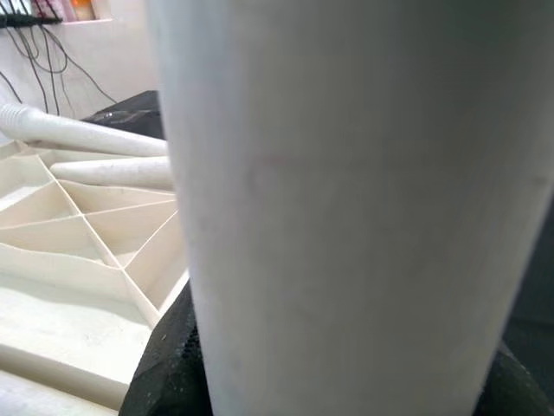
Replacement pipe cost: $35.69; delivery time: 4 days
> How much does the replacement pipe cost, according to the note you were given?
$35.69
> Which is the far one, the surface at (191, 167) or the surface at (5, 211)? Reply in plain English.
That would be the surface at (5, 211).
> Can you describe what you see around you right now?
A large, smooth grey-white cylindrical object is very close to me and fills much of the view. To its left is a piece of cream-coloured plastic with tube-like parts, and there are dark objects behind and below. Black cables hang against a pale wall at the top left.
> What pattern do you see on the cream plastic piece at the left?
Raised, criss-crossing ribs
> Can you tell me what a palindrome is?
A palindrome is a word or phrase that reads the same forwards and backwards, such as 'level'.
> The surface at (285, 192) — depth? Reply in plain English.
About 4.7 cm.
